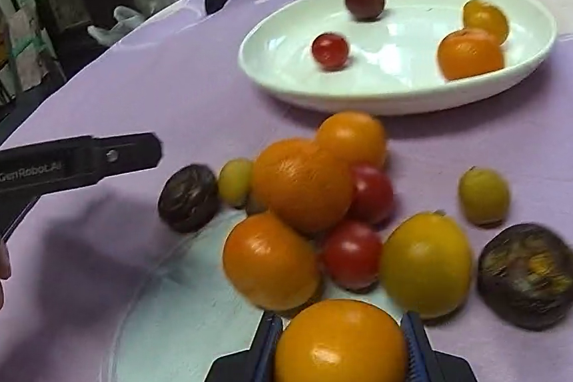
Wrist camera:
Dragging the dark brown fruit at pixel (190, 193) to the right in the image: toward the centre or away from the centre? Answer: toward the centre
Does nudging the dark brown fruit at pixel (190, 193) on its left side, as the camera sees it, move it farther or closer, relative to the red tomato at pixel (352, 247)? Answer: closer
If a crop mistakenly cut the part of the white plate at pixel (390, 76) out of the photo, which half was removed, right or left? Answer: right
